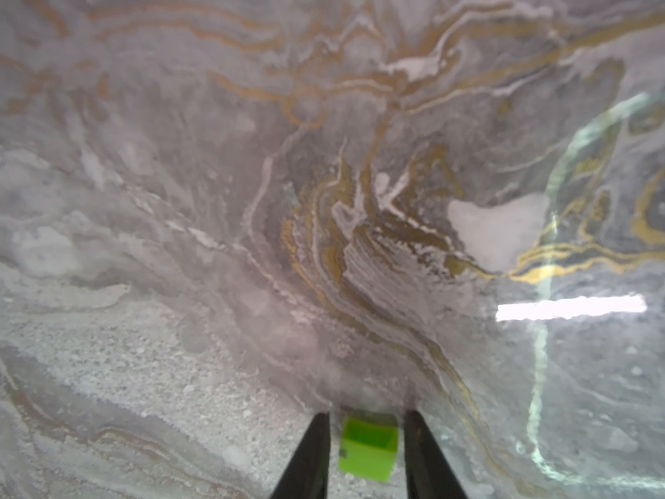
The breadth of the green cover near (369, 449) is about 1.8 centimetres.
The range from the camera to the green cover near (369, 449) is 9.4 centimetres.
